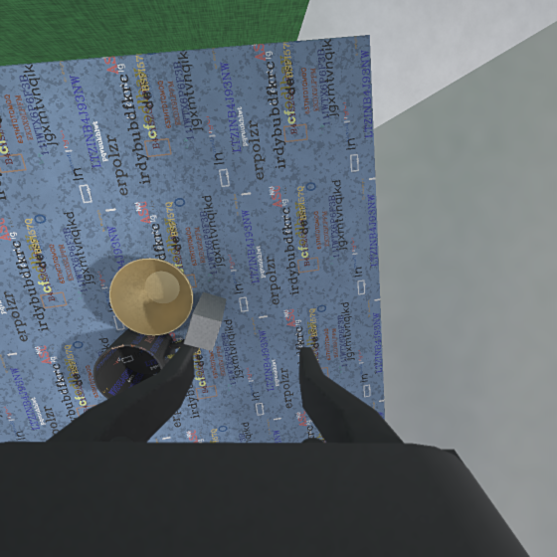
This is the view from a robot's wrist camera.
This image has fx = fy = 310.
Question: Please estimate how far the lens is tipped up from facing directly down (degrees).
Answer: 15 deg

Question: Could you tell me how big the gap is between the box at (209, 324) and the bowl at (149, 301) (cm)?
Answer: 0.5 cm

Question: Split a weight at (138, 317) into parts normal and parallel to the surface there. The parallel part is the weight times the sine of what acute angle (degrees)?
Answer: 65 deg

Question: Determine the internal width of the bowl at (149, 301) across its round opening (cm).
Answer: 9.1 cm

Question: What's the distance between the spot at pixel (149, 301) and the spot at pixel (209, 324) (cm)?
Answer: 11.8 cm

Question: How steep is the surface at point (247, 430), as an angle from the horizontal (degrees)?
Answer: 0 deg

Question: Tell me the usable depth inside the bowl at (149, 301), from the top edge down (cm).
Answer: 4.7 cm

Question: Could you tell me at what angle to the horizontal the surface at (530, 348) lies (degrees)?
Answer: 90 deg

